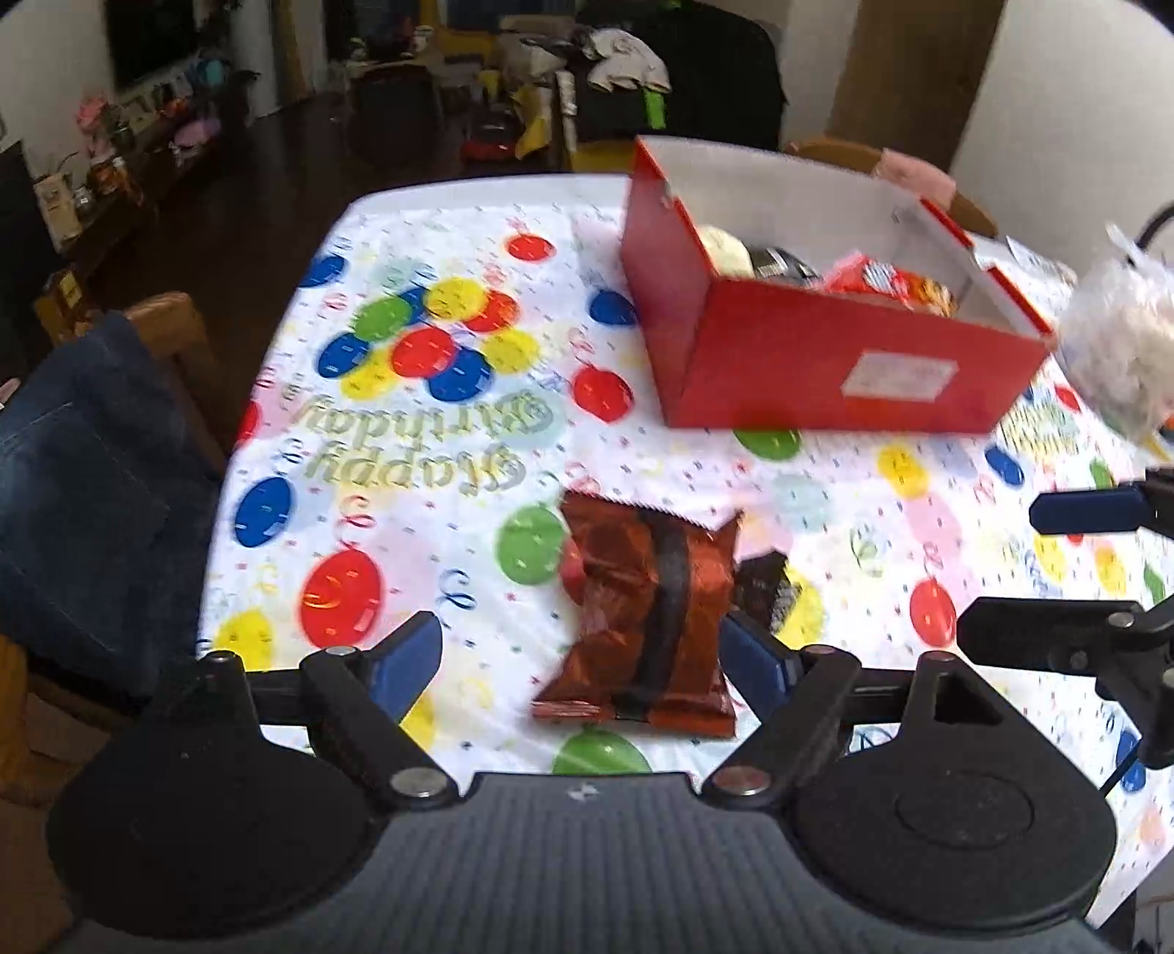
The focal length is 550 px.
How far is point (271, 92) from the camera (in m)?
2.922
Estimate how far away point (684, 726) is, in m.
0.207
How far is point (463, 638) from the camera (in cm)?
23.4
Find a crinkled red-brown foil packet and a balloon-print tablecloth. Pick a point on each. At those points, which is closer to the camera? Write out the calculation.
Crinkled red-brown foil packet: pixel (646, 624), depth ≈ 19.5 cm
Balloon-print tablecloth: pixel (412, 456), depth ≈ 29.2 cm
Depths: 19.5 < 29.2
Closer: crinkled red-brown foil packet
